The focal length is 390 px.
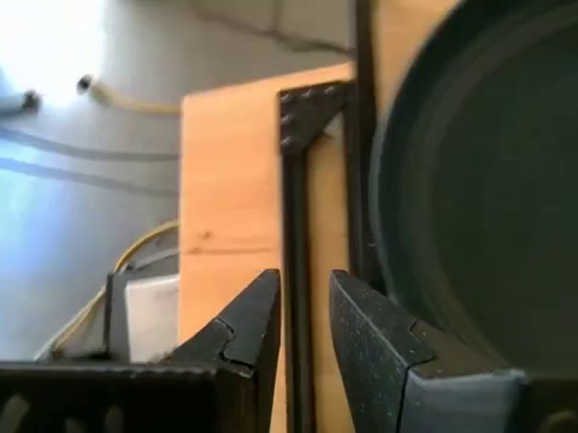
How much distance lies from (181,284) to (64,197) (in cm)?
152.4

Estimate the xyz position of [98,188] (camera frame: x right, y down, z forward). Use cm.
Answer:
(-79.0, -11.7, 157.8)

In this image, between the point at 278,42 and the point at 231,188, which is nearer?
the point at 231,188

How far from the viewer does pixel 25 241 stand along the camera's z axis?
5.459 feet

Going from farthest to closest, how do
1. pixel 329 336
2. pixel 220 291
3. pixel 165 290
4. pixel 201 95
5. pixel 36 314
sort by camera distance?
pixel 36 314 > pixel 165 290 > pixel 201 95 > pixel 220 291 > pixel 329 336

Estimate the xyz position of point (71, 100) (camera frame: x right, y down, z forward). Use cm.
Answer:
(-98.0, -52.4, 171.1)

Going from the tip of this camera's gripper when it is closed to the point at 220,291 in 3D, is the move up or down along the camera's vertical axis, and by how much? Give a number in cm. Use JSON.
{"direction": "down", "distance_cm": 5.1}

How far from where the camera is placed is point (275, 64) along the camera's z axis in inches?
55.12

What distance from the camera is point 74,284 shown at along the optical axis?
60.55 inches

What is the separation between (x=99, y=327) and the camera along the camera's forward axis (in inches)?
55.04

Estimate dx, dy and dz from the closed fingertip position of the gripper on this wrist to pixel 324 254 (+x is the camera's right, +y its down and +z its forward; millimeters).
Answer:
(25, 13, 230)

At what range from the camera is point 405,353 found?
63 millimetres

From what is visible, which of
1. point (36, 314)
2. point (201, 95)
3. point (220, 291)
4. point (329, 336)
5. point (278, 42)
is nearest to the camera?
point (329, 336)

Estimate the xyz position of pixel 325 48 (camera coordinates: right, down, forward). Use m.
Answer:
(0.124, -0.576, 1.344)

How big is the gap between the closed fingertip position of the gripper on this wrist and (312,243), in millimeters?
236

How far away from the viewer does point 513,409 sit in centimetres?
3.9

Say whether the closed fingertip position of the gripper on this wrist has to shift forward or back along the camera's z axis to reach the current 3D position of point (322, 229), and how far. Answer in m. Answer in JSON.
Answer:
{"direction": "forward", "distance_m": 0.234}

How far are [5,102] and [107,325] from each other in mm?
1351

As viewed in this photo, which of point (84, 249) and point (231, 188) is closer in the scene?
point (231, 188)

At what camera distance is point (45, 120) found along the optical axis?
1.744 m

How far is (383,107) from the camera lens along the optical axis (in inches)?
13.41

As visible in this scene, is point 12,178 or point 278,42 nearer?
point 278,42

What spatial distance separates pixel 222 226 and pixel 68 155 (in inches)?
62.86

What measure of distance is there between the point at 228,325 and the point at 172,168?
148.1 cm

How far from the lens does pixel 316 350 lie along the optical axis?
12.95 inches

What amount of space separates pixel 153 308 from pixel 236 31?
1055 mm

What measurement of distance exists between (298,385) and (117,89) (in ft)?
5.407
